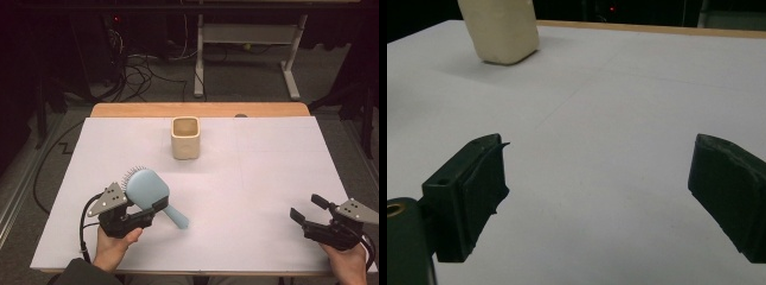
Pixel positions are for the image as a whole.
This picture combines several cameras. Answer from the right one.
<question>Along the viewing direction, how far away is the spot at pixel column 618, row 163 in cm?</question>
<answer>20.1 cm.</answer>
<question>So how far away from us is the cup seen at column 498, row 29 in this picture in cm?</question>
<answer>33.8 cm.</answer>
<question>Looking at this photo, what's the depth of the spot at pixel column 627, row 27 in cm?</question>
<answer>49.6 cm.</answer>
<question>In terms of distance to the camera, which is greater: the spot at pixel column 486, row 242 or the spot at pixel column 761, row 51?</question>
<answer>The spot at pixel column 761, row 51.</answer>
<question>Check which of the spot at pixel column 520, row 191 and the spot at pixel column 515, row 65 is farther from the camera.</question>
<answer>The spot at pixel column 515, row 65.</answer>
<question>From where this photo was taken, how far away is the spot at pixel column 655, row 36 in cm?</question>
<answer>40.3 cm.</answer>
<question>How much distance lies between the spot at pixel column 627, row 27 and the cup seen at column 498, row 29, point to point in cm?</question>
<answer>26.6 cm.</answer>
